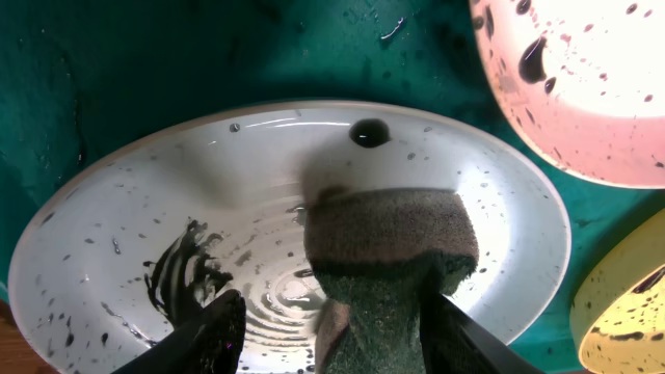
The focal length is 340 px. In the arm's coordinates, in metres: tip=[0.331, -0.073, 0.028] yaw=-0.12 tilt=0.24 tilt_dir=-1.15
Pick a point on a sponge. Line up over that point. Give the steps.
Sponge: at (390, 244)
Going straight down, the gripper lands at: (321, 232)
Error right in the image ≈ 0.016 m
Error up in the image ≈ 0.019 m, ignoring height (the point only appears below the landing spot because of the viewpoint)
Image right, in the arm's axes = (cos(yaw), sin(yaw)) = (cos(-0.12), sin(-0.12)) = (0.993, -0.120)
Image up, in the arm's axes = (-sin(yaw), cos(yaw)) = (0.120, 0.993)
Move = error right * image right + error up * image up = 0.016 * (0.993, -0.120) + 0.019 * (0.120, 0.993) = (0.018, 0.017) m
New position = tip + move = (0.331, -0.073) + (0.018, 0.017) = (0.349, -0.056) m
Length of the move = sqrt(0.018^2 + 0.017^2) = 0.025 m
Lined up already (within 0.02 m)? 0.025 >= 0.02, so no
